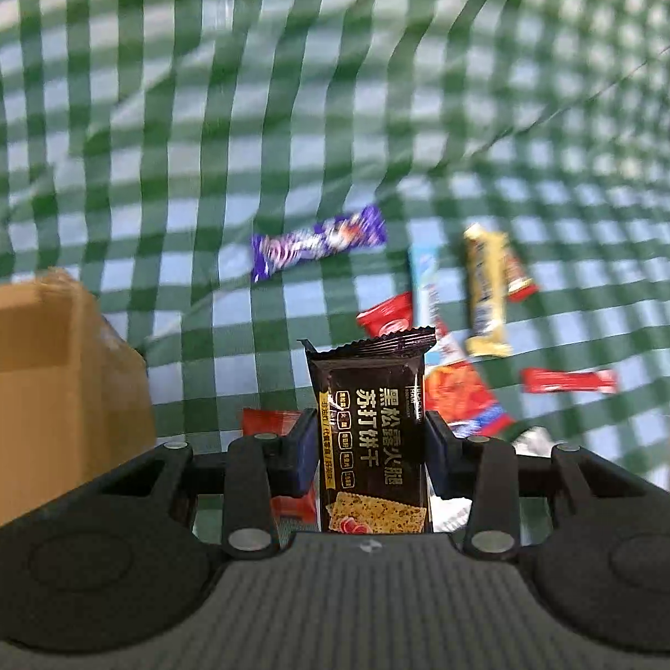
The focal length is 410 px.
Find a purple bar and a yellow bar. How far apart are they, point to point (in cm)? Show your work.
Purple bar: at (319, 243), depth ≈ 33.4 cm
Yellow bar: at (486, 293), depth ≈ 33.3 cm
Difference across the image ≈ 14.3 cm
Depth difference = 33.4 - 33.3 = 0.1 cm
Total distance = sqrt(difference across the image^2 + depth difference^2) = sqrt(14.3^2 + 0.1^2) = 14.3 cm
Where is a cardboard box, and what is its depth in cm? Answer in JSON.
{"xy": [25, 381], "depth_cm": 23.1}
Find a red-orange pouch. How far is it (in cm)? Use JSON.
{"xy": [458, 393], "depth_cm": 30.8}
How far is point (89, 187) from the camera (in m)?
0.30
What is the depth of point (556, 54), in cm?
37.6
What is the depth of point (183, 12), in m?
0.27
